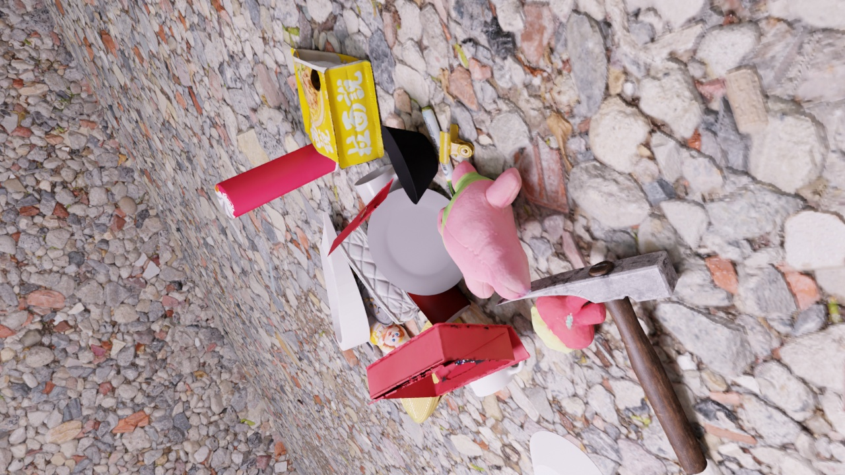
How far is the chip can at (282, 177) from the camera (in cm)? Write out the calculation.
Opposite edges: (222, 205), (326, 157)
Physical span across the line of sight ~ 21.0 cm
Span in pixels = sqrt((326 - 222)**2 + (205 - 157)**2) = 115 px
Focal length ~ 610 px
Depth = focal length * physical span / span in pixels = 610 * 21.0 / 115 = 111.4 cm
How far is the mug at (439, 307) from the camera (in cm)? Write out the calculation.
Opposite edges: (407, 293), (470, 303)
Physical span across the line of sight ~ 10.9 cm
Span in pixels = sqrt((470 - 407)**2 + (303 - 293)**2) = 64 px
Depth = focal length * physical span / span in pixels = 610 * 10.9 / 64 = 103.9 cm
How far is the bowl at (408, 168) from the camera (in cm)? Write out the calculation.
Opposite edges: (381, 126), (417, 203)
Physical span across the line of sight ~ 12.4 cm
Span in pixels = sqrt((417 - 381)**2 + (203 - 126)**2) = 85 px
Depth = focal length * physical span / span in pixels = 610 * 12.4 / 85 = 89.0 cm
